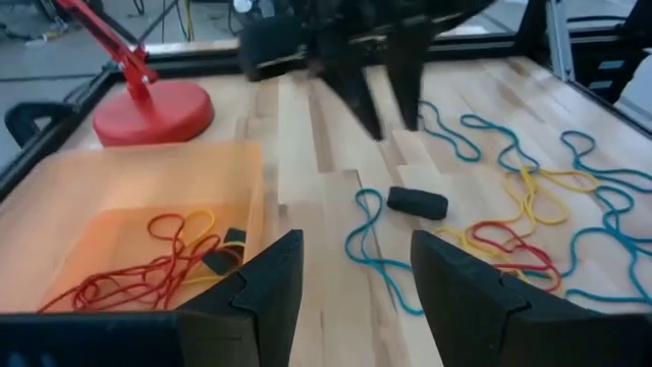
Width-wise, the small black block comes in at 0.025 meters.
A ruler laid along the small black block would read about 0.053 meters.
